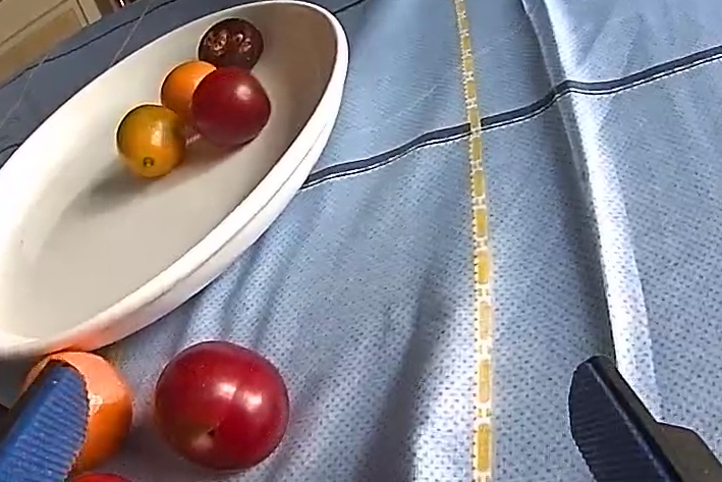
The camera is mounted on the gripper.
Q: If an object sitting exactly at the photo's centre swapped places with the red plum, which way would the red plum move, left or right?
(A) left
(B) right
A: B
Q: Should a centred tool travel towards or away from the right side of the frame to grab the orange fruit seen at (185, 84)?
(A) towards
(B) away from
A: B
